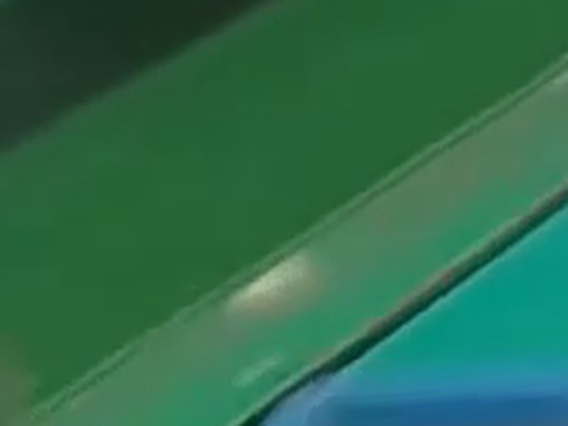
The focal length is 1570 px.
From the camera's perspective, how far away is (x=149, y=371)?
0.53 meters

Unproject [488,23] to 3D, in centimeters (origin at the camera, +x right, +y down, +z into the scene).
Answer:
(10.0, -9.3, 77.2)

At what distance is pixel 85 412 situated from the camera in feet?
1.67

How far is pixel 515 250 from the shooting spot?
0.55 metres

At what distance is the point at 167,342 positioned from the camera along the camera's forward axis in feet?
1.76

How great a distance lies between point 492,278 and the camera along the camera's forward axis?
1.794 feet

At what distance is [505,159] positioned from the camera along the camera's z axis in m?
0.62

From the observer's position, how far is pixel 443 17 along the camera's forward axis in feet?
2.52

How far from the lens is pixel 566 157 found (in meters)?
0.62

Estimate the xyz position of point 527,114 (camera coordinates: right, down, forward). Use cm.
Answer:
(9.5, -3.9, 61.8)

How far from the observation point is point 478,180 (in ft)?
2.01

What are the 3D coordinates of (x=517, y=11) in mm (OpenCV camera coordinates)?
(115, -99, 775)
